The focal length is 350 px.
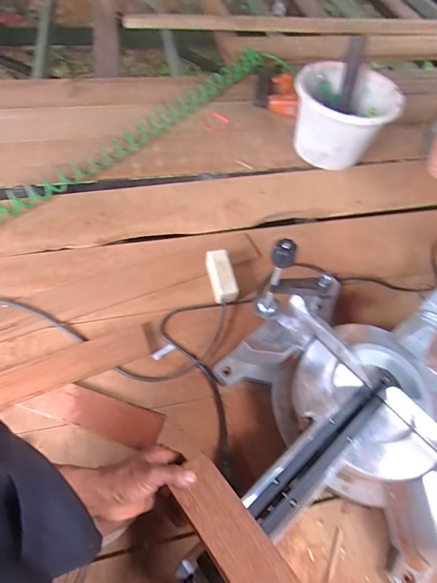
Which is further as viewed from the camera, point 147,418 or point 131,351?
point 131,351

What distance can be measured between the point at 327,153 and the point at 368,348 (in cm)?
60.8

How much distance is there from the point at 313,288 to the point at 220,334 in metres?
0.225

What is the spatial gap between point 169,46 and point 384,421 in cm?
172.1

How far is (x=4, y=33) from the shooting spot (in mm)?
1602

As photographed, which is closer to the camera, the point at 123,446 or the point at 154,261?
the point at 123,446

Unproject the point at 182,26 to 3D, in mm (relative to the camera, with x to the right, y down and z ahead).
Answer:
(-142, -1041, 1361)

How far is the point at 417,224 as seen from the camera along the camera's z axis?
0.902 meters

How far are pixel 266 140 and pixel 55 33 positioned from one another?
51.61 inches

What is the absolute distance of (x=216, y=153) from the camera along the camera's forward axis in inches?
39.41

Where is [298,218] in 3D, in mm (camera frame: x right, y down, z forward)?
(204, -188, 889)

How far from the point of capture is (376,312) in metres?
0.758

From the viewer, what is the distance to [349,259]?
831 millimetres

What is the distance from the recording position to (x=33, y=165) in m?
0.943

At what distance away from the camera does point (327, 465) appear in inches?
20.51

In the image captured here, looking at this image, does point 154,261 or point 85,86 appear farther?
point 85,86

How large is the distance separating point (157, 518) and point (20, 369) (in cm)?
34.4

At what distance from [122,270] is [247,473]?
484mm

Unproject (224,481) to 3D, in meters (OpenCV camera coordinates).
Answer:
(0.008, 0.260, 0.474)

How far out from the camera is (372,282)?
79.8 cm

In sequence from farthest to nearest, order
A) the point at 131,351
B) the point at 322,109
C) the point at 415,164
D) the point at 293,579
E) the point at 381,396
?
1. the point at 415,164
2. the point at 322,109
3. the point at 131,351
4. the point at 381,396
5. the point at 293,579

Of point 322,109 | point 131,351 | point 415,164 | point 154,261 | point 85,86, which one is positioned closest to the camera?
point 131,351

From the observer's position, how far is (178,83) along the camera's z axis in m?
1.211
